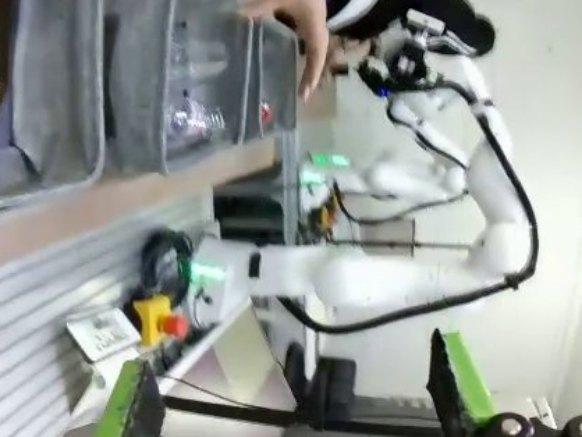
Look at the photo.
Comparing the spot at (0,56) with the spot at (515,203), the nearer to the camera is the spot at (0,56).
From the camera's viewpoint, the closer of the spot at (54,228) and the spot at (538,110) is the spot at (54,228).
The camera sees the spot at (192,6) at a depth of 23 in.
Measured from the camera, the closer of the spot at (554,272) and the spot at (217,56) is the spot at (217,56).
